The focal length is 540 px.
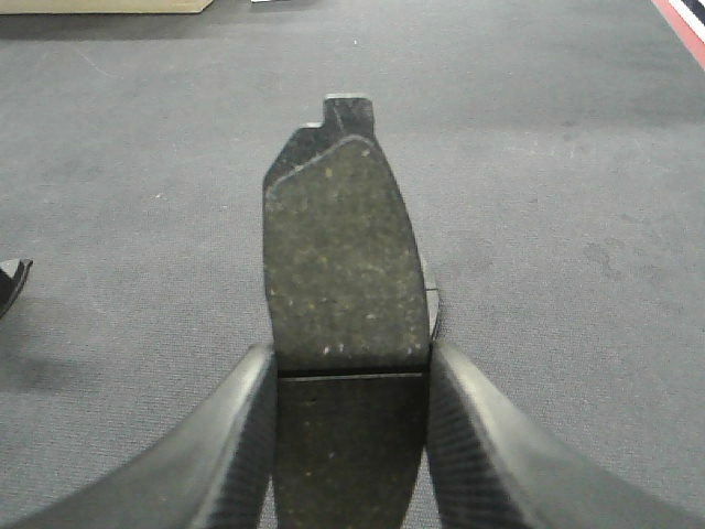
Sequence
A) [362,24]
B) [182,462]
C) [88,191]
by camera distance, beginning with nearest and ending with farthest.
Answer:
[182,462] < [88,191] < [362,24]

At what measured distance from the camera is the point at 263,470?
0.348 ft

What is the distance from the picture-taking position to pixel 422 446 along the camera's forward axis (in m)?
0.121

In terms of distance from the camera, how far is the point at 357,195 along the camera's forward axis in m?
0.119

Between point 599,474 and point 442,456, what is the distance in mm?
38

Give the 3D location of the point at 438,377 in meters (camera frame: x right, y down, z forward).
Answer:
(0.017, 0.027, 0.111)

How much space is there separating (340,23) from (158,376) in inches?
27.21

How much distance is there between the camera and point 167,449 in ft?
0.264

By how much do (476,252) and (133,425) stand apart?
0.967 ft

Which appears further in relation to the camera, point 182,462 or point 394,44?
point 394,44

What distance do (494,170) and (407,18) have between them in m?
0.451

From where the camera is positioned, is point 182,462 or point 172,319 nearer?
point 182,462

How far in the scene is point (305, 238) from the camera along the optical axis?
11.8cm

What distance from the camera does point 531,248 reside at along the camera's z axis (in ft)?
1.529

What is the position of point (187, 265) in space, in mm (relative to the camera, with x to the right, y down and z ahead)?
(-146, 16, 483)

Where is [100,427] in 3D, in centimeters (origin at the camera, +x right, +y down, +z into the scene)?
(-17.0, 12.2, 37.1)

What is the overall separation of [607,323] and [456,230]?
0.146 metres

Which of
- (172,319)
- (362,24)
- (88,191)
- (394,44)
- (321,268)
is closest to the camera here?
(321,268)

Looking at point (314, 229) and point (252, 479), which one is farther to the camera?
point (314, 229)

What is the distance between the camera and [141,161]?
61.9 cm

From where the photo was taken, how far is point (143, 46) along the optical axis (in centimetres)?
88.3

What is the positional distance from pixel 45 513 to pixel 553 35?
86.8 cm

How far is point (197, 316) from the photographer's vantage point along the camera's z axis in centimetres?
43.7
